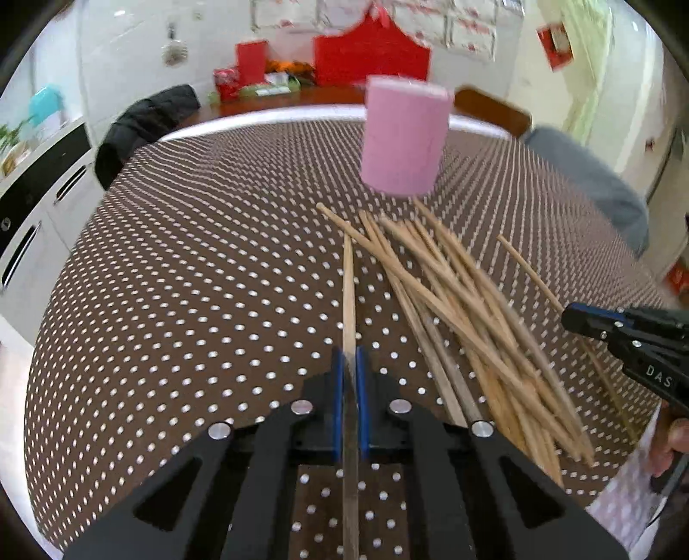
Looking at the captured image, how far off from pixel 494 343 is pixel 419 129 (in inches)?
6.96

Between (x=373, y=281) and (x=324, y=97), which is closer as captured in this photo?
(x=373, y=281)

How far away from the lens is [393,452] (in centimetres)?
6.5

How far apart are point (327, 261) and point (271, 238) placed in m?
0.051

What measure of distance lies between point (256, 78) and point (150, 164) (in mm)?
647

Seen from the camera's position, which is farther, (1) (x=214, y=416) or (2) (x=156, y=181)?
(2) (x=156, y=181)

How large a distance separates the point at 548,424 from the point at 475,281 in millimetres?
119

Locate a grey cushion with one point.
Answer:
(590, 185)

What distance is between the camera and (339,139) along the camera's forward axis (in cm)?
34.1

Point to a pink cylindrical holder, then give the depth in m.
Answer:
(405,138), 0.199 m

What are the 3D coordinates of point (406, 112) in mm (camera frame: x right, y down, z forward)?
(49, -145, 180)

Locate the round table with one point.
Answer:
(193, 259)

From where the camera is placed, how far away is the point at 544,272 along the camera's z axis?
200 millimetres

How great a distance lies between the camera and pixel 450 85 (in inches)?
35.59

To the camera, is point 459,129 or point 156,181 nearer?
point 156,181

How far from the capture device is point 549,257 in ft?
0.705

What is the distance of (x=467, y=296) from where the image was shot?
0.168m

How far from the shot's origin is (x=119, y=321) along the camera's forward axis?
0.468 ft

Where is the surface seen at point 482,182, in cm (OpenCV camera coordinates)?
(17.8, -14.0, 29.6)

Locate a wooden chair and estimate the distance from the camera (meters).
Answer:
(491, 108), 0.702 meters

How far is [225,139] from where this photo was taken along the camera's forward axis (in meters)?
0.344
